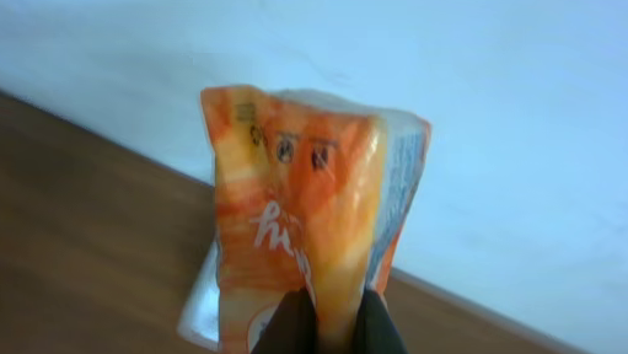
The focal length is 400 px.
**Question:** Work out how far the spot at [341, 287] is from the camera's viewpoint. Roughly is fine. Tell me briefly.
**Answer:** Approximately 8 cm.

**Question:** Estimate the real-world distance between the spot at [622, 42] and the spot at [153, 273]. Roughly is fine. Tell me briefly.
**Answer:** Roughly 39 cm.

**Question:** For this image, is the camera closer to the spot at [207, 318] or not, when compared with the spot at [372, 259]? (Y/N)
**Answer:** N

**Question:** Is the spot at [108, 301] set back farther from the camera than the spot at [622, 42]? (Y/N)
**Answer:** Y

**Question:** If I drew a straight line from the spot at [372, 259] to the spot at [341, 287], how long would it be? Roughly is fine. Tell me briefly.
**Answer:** Approximately 1 cm.

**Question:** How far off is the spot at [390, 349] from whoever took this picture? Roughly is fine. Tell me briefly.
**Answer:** Around 7 cm.

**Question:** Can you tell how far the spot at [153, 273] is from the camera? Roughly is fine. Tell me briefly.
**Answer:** It's roughly 37 cm from the lens.

